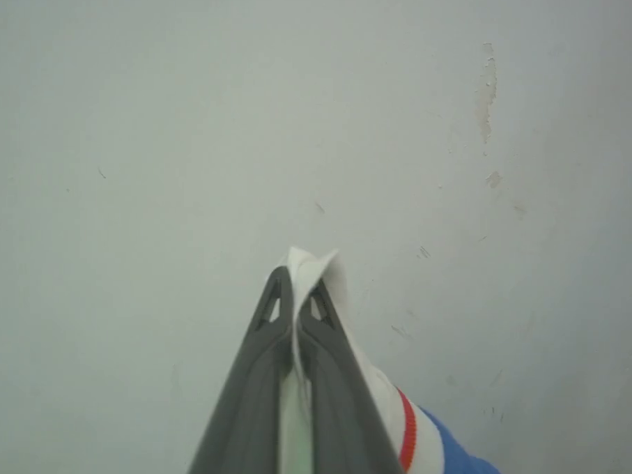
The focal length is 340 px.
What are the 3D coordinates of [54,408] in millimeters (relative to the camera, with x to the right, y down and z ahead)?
(-289, 190, 369)

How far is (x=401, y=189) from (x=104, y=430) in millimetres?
419

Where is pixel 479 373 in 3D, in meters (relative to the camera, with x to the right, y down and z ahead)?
(0.187, 0.158, 0.407)

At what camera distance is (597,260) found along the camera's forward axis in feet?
1.247

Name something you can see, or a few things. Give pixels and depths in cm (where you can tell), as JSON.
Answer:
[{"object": "pale wall", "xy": [141, 159], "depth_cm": 30.1}, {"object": "garment", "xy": [412, 438]}]

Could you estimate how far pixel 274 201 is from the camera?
0.326 m

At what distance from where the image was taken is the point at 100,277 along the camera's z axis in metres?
0.331

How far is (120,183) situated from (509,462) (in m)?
0.568

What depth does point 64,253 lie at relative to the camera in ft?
1.048

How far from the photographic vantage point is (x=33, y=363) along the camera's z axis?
1.151ft

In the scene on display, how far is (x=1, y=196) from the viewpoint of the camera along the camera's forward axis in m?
0.297

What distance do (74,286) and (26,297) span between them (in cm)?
5.2

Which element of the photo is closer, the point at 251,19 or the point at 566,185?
the point at 251,19

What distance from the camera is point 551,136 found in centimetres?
33.5

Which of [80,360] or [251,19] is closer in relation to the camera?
[251,19]

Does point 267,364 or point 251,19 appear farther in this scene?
point 251,19

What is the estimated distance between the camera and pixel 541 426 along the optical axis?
44.1 centimetres

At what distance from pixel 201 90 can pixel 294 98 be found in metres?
0.080
